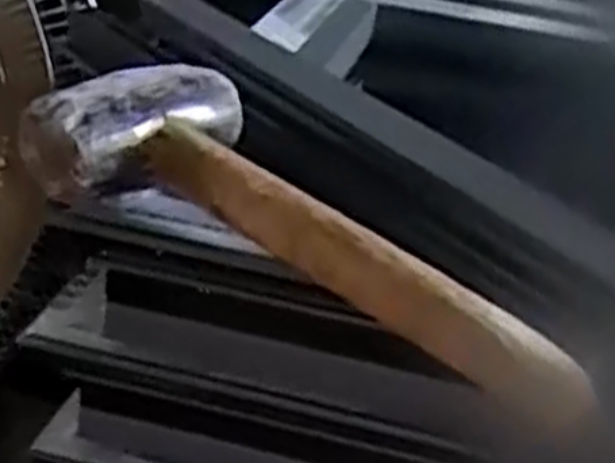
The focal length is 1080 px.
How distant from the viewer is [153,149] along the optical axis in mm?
476

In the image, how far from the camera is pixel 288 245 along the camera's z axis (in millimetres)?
432

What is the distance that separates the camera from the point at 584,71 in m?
1.109

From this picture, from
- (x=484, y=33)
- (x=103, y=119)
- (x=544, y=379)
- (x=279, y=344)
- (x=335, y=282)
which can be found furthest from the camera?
(x=484, y=33)

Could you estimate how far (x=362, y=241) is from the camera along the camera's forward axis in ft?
1.357

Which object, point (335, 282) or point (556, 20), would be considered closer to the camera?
point (335, 282)

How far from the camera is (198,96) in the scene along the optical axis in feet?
1.671

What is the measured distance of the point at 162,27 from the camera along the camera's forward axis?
29.28 inches

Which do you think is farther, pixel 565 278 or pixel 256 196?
pixel 565 278

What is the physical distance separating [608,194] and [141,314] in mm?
822

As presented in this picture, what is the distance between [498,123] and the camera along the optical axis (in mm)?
1113

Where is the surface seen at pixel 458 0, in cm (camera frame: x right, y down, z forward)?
(13.8, -20.9, 97.9)

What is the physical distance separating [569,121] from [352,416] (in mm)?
700

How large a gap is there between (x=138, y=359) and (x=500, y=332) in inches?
8.83

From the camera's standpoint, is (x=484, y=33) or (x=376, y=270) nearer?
(x=376, y=270)

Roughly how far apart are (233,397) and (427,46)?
1.754 feet

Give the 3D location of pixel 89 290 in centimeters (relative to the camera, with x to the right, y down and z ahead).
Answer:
(-11.2, 3.0, 55.3)

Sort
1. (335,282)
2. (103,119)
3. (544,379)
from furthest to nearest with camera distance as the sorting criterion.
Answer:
(103,119)
(335,282)
(544,379)

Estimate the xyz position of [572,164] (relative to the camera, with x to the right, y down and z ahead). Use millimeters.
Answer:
(293, -74, 1189)

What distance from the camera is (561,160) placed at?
1179 mm

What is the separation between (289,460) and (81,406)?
114 millimetres

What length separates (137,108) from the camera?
18.79 inches
